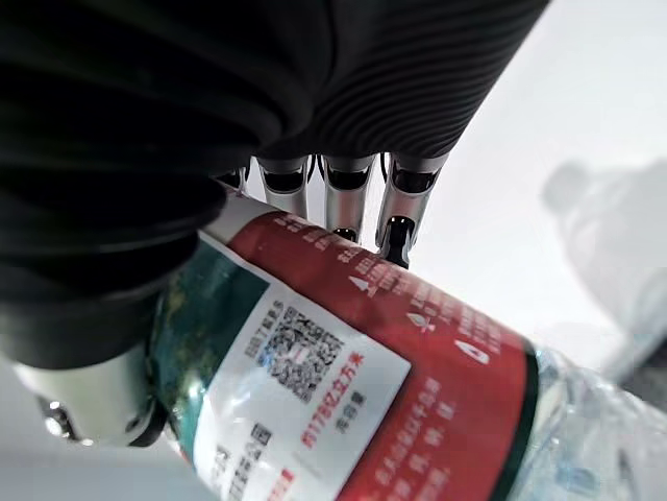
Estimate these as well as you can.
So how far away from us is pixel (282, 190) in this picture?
Maybe 13.1 cm.

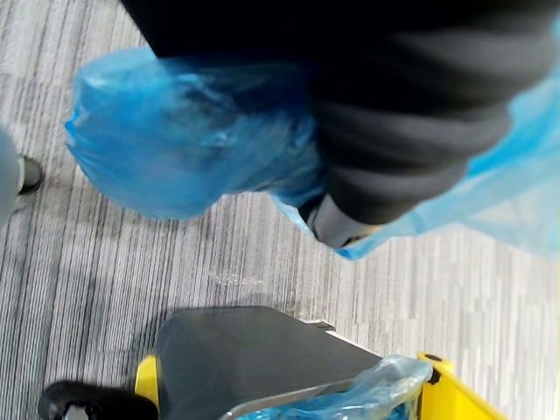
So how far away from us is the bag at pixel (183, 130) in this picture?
Maybe 8.0 cm.

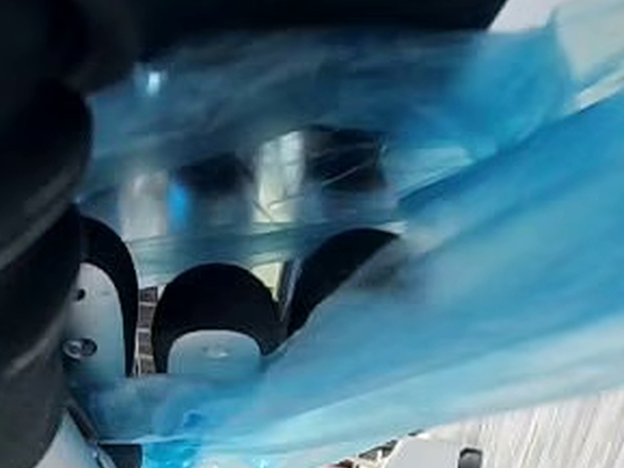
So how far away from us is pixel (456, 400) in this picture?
Maybe 13.6 cm.

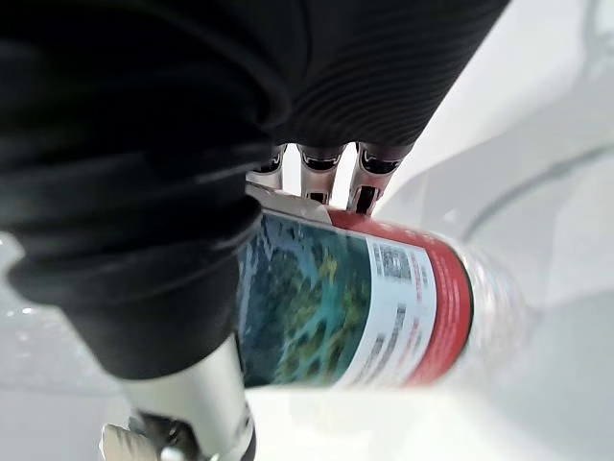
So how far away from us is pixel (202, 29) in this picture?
Maybe 3.8 cm.

